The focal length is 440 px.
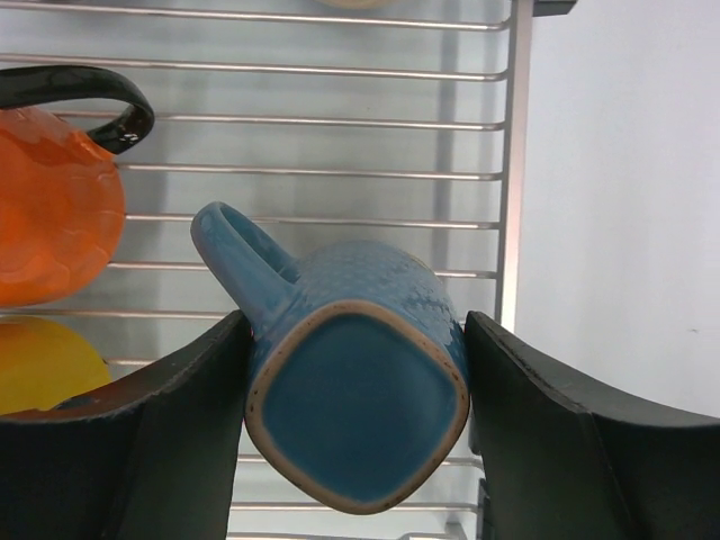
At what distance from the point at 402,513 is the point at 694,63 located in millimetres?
315

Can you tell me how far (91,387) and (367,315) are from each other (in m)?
0.158

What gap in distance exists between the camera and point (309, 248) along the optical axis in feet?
0.818

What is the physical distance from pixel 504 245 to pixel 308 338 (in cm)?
11.9

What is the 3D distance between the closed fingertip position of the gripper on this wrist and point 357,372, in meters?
0.046

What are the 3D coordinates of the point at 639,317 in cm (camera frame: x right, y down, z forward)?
(16.5, 2.7, 26.1)

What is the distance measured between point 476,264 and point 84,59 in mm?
244

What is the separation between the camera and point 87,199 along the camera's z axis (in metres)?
0.176

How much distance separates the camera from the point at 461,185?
0.822ft

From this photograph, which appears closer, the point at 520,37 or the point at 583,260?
the point at 520,37

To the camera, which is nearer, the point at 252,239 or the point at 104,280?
the point at 252,239

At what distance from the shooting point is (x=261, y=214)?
0.810ft

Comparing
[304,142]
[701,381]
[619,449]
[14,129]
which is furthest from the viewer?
[701,381]

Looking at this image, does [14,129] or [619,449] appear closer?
[619,449]

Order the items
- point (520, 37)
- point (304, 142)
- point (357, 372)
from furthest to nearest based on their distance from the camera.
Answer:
point (304, 142), point (520, 37), point (357, 372)

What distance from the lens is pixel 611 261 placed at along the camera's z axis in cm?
25.8

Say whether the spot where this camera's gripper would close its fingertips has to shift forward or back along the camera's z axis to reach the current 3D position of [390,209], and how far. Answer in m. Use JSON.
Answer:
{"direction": "forward", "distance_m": 0.100}

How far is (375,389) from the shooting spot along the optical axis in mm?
104

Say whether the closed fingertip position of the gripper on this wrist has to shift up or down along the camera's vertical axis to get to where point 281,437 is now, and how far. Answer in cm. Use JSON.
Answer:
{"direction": "down", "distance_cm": 2.2}

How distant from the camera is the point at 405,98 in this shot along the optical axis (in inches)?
9.66

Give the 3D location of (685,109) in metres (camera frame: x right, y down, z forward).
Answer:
(0.187, -0.095, 0.253)

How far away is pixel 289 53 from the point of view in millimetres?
241

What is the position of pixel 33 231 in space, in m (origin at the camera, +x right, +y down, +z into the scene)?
(-0.113, -0.014, 0.149)

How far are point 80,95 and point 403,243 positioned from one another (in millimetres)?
163

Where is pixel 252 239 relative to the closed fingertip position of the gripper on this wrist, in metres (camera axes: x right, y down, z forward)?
(-0.038, -0.029, 0.006)

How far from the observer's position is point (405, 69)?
24.4 cm

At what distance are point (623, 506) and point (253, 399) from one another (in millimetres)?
77
